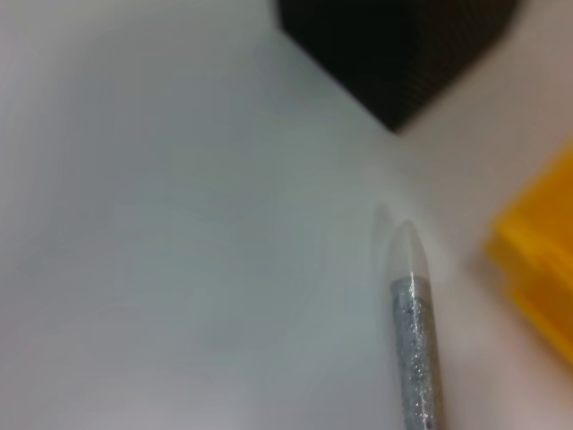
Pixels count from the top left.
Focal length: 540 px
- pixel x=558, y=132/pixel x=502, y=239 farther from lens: Pixel x=558, y=132
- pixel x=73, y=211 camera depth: 8.6 inches
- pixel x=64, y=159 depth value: 8.9 inches
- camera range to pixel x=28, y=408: 7.7 inches
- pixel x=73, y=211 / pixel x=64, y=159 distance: 0.9 inches
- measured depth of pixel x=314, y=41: 8.5 inches
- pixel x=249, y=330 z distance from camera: 7.9 inches
